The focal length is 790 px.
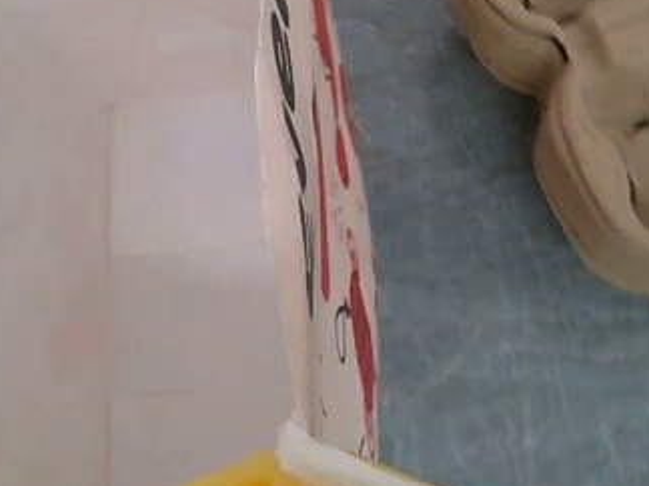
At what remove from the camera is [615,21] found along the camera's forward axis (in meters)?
0.337

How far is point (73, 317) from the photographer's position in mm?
380

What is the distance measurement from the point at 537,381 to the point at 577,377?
0.76 inches

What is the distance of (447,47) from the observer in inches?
17.61

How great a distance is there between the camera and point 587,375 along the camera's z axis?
0.390m

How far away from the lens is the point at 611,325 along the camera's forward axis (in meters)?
0.396

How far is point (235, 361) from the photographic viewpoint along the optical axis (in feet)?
1.264

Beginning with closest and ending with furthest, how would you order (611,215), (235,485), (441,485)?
(235,485) < (611,215) < (441,485)

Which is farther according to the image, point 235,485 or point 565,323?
point 565,323

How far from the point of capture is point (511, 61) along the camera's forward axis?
372 millimetres

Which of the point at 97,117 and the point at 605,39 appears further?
the point at 97,117

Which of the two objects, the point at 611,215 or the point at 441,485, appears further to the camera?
the point at 441,485

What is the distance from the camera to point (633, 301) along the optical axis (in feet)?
1.311

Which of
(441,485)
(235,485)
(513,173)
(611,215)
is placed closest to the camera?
(235,485)

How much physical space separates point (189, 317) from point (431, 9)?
22.6 cm

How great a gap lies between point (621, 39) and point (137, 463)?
29.0 cm

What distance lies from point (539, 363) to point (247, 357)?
0.469 ft

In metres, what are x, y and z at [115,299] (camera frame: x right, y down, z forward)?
(-0.106, 0.028, 0.395)

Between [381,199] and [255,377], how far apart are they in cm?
11.5

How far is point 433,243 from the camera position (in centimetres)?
41.3

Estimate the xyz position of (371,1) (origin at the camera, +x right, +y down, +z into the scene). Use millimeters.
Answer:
(28, -144, 459)

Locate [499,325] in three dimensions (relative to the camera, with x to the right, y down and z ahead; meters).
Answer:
(0.087, 0.040, 0.399)

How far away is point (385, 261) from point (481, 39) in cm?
12.2
